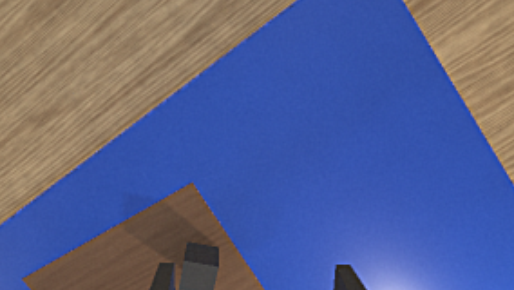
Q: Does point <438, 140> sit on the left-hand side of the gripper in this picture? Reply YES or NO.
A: NO
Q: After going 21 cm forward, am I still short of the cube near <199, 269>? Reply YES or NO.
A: YES
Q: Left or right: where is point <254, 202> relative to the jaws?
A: right
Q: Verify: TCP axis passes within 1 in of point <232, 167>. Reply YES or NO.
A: NO
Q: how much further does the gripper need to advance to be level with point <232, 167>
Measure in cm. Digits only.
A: 30.8
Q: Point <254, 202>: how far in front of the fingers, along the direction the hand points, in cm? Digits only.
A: 30.8
